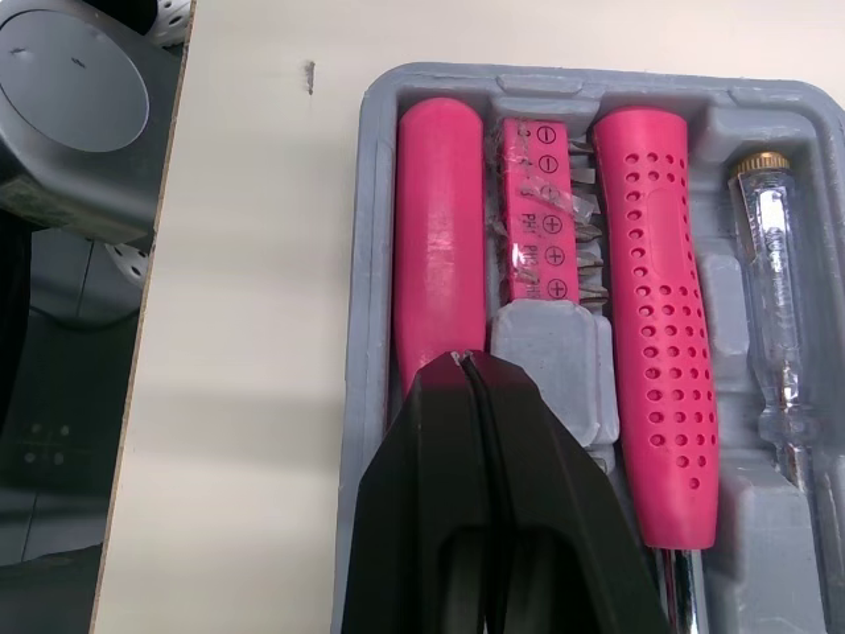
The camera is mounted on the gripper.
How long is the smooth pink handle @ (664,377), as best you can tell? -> Around 9.8 cm.
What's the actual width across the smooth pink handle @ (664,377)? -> Around 2.0 cm.
